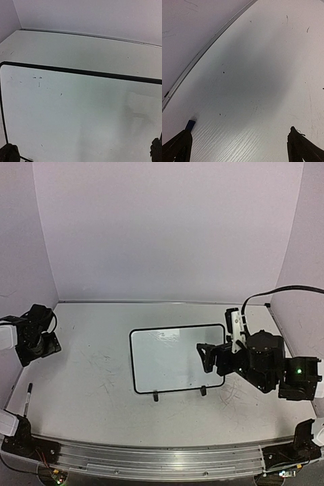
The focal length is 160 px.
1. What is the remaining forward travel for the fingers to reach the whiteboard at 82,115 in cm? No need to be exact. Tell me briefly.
The whiteboard at 82,115: 12 cm.
